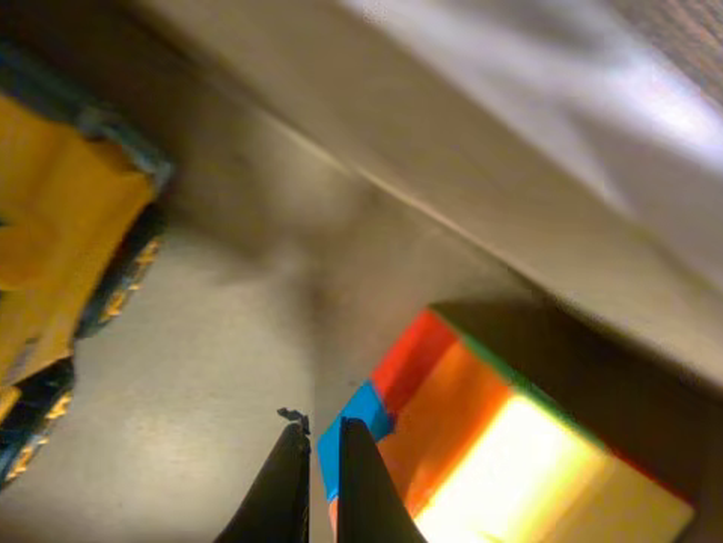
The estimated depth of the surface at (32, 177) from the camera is 72 millimetres.
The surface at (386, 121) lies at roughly 128 millimetres from the camera.
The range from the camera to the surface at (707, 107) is 142 millimetres.
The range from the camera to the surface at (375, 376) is 134 millimetres.
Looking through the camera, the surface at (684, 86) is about 139 millimetres away.
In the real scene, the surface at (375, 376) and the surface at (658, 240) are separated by 92 millimetres, point to point.
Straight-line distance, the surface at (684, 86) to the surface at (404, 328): 99 millimetres.
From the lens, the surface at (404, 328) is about 136 millimetres away.
